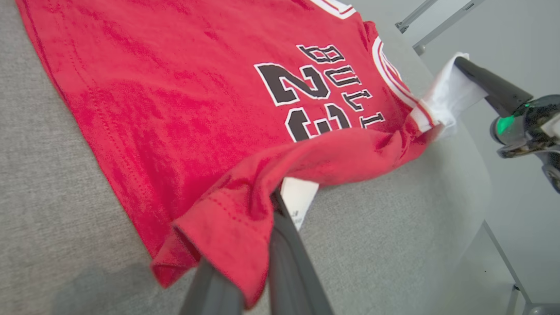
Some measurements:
Measured from the camera, the closer of pixel (x=242, y=89) and pixel (x=31, y=110) is pixel (x=31, y=110).
Along the camera's viewing axis, pixel (x=219, y=123) is 175 millimetres out.
The distance separating pixel (x=219, y=123) and pixel (x=31, y=110) is roughly 104 millimetres.
Comparing how far pixel (x=367, y=313) and pixel (x=468, y=192) are from the camera, the farther is pixel (x=468, y=192).
Pixel (x=377, y=191) lies at roughly 272 millimetres from the camera.
From the lens, pixel (x=198, y=43) is about 198 millimetres away.
The straight-line distance between pixel (x=377, y=191) and pixel (x=367, y=313) is 117 millimetres.
